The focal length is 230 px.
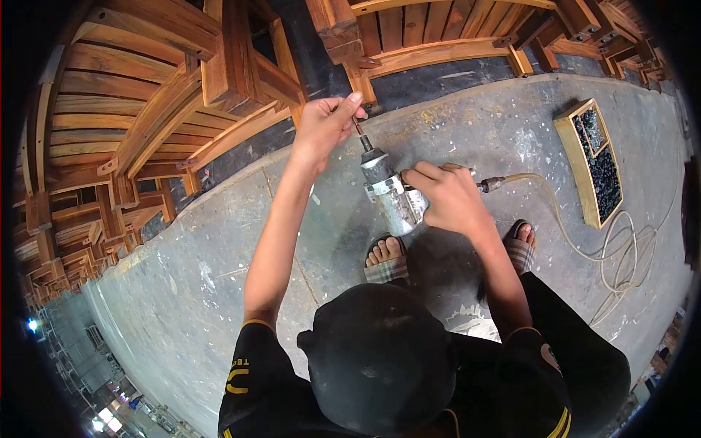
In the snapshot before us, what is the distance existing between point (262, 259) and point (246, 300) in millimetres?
85

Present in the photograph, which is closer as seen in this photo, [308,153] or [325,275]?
[308,153]

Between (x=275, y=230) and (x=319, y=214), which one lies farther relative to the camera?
(x=319, y=214)

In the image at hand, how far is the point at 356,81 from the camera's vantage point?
18.24 inches

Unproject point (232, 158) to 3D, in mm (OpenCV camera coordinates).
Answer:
(-380, -167, 596)

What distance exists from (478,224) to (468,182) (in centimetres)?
5.9

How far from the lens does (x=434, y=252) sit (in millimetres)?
551

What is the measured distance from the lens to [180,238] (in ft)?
2.29

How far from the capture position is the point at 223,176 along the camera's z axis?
610 millimetres

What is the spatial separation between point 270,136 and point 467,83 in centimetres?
54.6

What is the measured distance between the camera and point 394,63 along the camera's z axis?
0.45m

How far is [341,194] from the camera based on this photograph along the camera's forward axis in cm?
56.6

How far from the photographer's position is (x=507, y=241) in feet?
1.61

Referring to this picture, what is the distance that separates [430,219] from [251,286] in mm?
283

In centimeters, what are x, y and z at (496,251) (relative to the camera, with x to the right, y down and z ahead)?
(20.4, 5.6, 28.0)

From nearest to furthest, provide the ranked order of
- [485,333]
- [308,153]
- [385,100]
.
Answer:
1. [308,153]
2. [385,100]
3. [485,333]

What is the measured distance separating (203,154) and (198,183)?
10.5 centimetres

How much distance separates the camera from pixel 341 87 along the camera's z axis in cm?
50.3

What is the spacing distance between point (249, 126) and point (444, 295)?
28.61 inches

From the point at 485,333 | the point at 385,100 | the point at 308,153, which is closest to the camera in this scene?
the point at 308,153

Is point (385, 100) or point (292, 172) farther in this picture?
point (385, 100)

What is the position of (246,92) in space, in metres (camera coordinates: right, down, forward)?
(-0.148, -0.161, 0.241)

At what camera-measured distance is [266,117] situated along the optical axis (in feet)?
1.73
